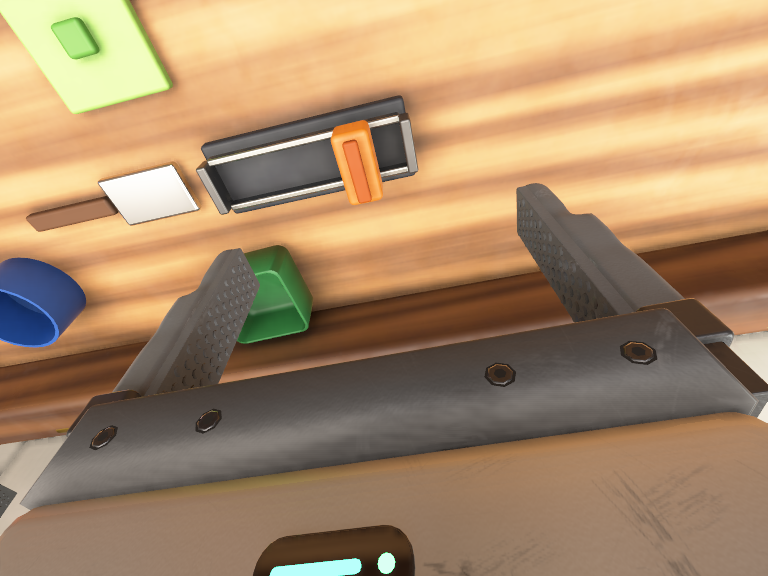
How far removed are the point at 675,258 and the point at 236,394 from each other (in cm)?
41.5

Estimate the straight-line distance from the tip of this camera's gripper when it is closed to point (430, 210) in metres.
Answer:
0.20

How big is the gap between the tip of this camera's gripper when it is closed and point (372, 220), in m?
0.20

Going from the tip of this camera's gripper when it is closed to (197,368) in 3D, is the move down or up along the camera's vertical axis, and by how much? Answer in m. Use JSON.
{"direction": "down", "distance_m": 0.044}

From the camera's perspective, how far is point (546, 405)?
5.3cm

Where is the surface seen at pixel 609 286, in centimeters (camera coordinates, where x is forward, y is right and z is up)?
(8.7, 5.3, 0.0)

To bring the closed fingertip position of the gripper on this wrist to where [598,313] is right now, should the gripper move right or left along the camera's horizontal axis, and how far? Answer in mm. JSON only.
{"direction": "right", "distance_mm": 54}

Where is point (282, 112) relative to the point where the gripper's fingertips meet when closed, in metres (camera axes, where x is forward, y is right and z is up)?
(0.132, -0.075, 0.114)

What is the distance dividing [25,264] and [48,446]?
8.964ft

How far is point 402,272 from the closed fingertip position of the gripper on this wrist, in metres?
0.23

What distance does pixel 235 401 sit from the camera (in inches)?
2.65

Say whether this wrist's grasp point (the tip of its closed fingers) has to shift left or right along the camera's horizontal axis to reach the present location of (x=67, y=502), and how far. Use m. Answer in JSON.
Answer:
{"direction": "left", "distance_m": 0.048}

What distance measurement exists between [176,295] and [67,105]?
190 mm

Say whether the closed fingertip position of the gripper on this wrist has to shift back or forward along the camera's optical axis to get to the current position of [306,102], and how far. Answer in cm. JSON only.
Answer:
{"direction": "forward", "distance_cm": 12.7}

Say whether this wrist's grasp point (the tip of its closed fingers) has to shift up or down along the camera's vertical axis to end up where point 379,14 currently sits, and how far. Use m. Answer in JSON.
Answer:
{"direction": "up", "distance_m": 0.161}

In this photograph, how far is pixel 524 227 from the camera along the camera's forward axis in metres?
0.14

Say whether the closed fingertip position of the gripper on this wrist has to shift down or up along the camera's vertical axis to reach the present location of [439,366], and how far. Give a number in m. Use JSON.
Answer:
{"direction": "down", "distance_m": 0.033}

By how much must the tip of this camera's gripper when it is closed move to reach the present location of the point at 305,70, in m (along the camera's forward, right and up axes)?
(0.114, -0.054, 0.136)

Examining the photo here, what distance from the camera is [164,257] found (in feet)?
1.20

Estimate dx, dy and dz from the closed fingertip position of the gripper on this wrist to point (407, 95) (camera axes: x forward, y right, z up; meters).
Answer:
(0.126, 0.020, 0.124)
